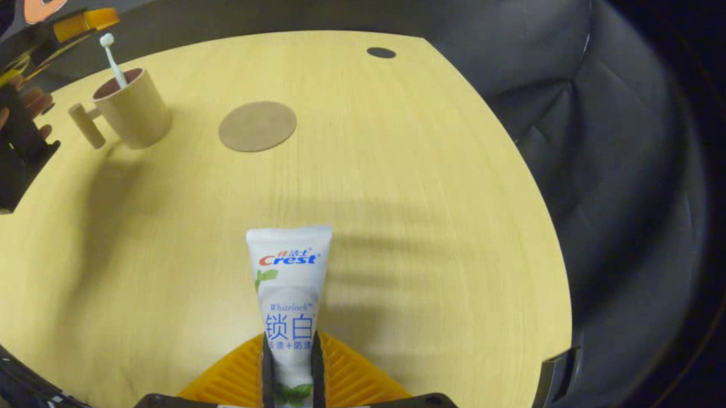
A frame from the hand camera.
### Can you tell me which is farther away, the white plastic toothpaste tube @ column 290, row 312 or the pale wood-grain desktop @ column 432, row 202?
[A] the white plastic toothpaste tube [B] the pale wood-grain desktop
[B]

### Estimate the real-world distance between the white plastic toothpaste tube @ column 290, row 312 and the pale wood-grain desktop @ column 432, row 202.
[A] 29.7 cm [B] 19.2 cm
[B]

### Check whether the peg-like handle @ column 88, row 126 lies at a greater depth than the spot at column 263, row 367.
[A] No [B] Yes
[B]

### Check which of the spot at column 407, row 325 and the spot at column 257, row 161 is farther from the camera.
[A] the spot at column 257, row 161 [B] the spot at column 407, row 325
[A]

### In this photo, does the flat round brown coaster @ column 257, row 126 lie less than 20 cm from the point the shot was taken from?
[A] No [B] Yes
[A]

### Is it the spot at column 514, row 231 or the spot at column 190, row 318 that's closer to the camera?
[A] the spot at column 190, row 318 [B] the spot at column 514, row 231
[A]

